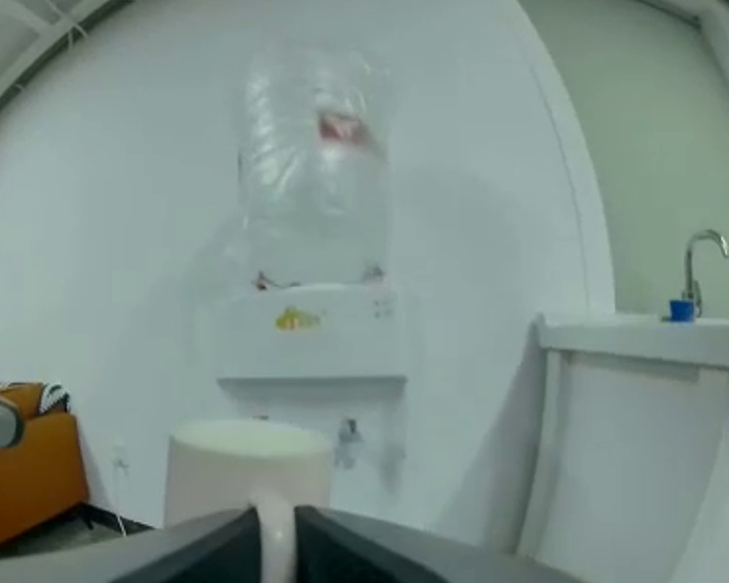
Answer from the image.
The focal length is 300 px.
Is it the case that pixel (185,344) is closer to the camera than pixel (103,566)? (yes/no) No
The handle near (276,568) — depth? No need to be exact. From the lens, the handle near (276,568) is about 3 inches away.
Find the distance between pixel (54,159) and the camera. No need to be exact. Pixel (54,159) has a depth from the camera of 35 inches.
